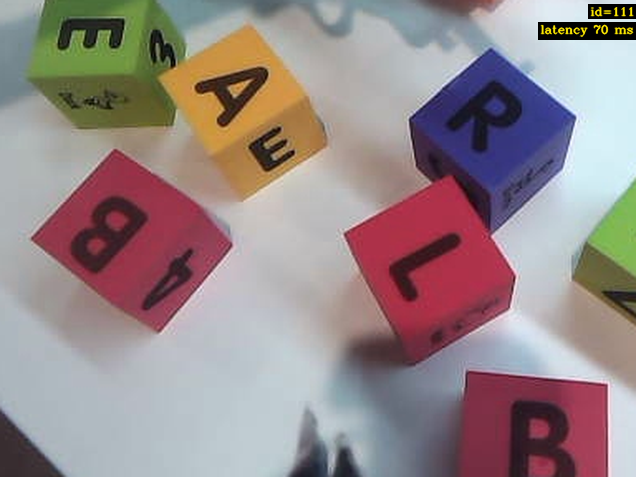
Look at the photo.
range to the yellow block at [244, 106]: 333 mm
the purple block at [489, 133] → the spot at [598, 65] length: 98 mm
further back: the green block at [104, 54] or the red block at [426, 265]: the green block
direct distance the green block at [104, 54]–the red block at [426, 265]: 181 mm
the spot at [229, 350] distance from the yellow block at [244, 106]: 109 mm
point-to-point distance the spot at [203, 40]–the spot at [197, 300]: 145 mm
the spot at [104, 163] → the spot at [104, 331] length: 80 mm
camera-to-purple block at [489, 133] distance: 306 mm
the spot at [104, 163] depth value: 336 mm
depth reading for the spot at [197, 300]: 361 mm
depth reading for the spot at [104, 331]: 364 mm
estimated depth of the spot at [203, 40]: 411 mm
